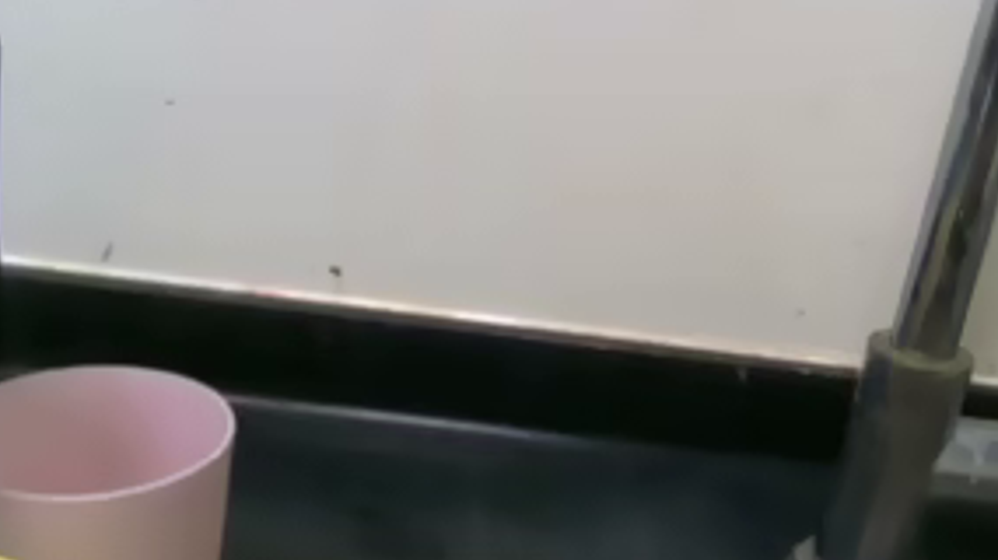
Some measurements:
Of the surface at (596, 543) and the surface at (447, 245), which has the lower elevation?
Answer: The surface at (596, 543).
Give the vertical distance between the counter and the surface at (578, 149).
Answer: 12.4 cm.
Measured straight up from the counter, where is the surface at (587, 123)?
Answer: 13.5 cm.
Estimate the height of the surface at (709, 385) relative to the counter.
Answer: 3.4 cm.
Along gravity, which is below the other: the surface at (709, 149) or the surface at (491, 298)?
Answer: The surface at (491, 298).
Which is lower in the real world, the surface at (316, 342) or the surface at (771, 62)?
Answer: The surface at (316, 342).
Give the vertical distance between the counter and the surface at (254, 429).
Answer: 0.0 cm.
